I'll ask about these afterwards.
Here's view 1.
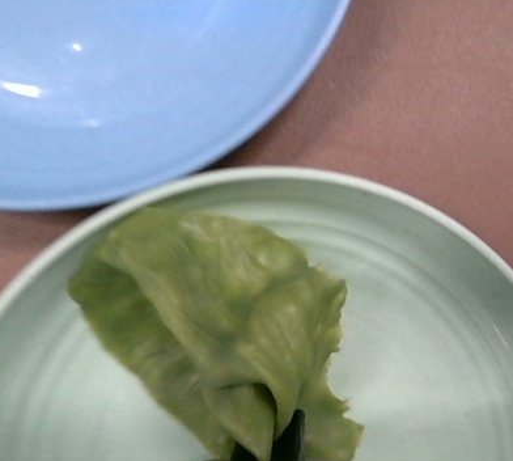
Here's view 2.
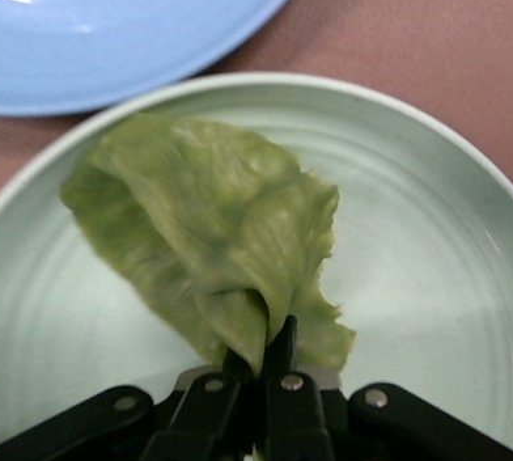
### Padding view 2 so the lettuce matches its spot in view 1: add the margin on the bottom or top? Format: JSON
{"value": "top"}

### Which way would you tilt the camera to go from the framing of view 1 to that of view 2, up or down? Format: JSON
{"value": "down"}

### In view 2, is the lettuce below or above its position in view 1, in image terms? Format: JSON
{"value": "above"}

